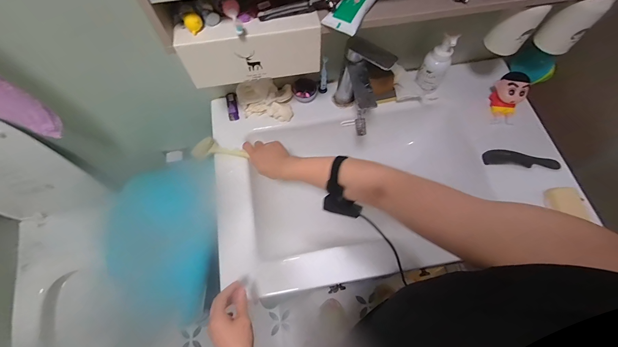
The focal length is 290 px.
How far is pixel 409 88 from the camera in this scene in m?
0.703

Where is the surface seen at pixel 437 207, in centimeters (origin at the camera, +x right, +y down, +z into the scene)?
(15.0, 3.9, 33.1)

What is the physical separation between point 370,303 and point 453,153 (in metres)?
0.867

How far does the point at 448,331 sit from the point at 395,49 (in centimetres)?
66.3

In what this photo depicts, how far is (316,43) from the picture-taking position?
0.486 meters

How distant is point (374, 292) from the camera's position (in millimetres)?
1256

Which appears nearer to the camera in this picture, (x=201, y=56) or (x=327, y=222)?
(x=201, y=56)

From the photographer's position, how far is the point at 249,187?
645 millimetres

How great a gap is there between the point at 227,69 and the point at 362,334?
0.546 meters

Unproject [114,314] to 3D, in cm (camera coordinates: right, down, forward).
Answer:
(-79.7, 57.7, 116.8)

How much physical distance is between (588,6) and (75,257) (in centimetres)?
157.7

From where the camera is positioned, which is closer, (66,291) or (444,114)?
(444,114)

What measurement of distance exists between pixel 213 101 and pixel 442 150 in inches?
23.40

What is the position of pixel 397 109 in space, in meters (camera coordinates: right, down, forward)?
(0.229, -0.164, 0.735)

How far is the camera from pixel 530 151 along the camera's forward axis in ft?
2.252

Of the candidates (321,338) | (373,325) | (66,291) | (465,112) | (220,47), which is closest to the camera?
(220,47)

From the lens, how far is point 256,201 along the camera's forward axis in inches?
25.82

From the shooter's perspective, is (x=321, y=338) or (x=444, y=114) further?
(x=321, y=338)

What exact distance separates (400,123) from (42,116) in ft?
2.525

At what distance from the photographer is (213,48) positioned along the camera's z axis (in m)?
0.467

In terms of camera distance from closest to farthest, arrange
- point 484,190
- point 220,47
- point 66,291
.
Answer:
point 220,47 → point 484,190 → point 66,291

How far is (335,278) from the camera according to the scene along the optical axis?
0.587 metres

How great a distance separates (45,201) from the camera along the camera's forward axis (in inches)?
36.75
